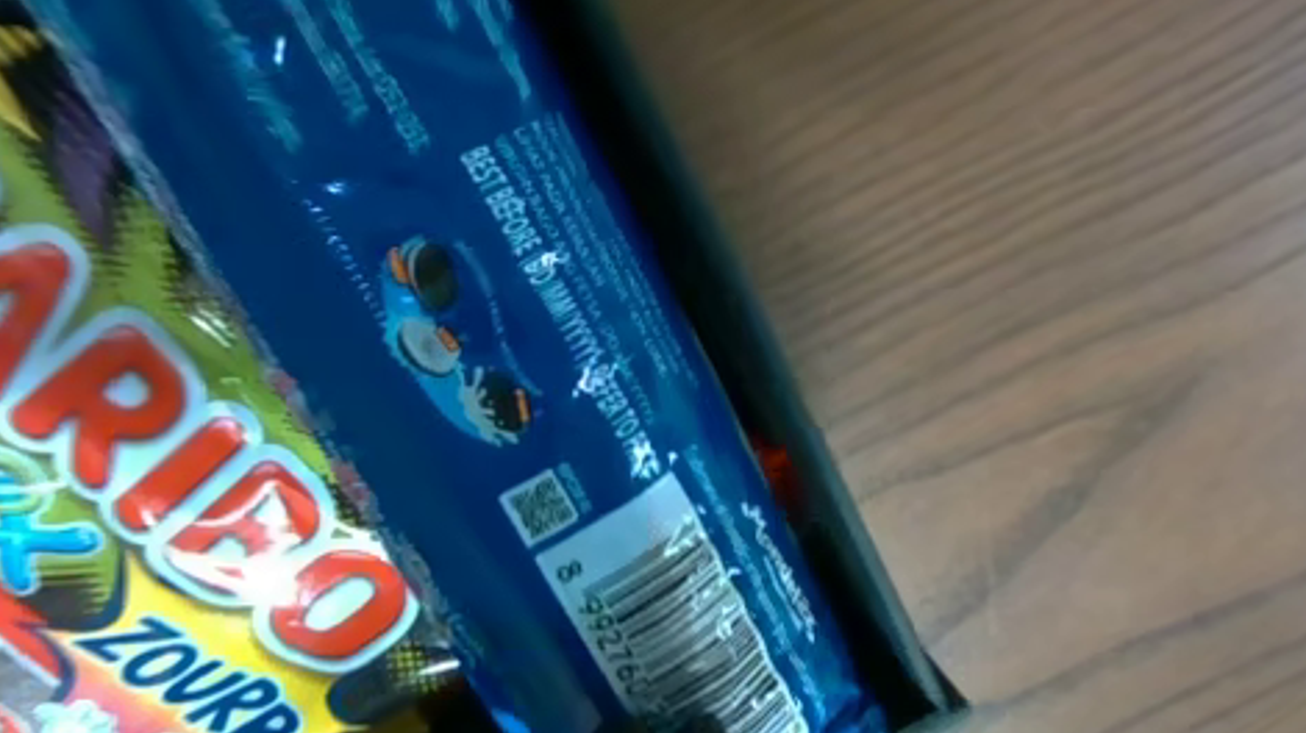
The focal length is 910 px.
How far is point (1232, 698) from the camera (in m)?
0.226
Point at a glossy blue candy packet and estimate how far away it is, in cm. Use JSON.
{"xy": [329, 90], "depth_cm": 7.9}
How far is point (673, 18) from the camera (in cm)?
16.2
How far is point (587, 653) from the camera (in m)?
0.095
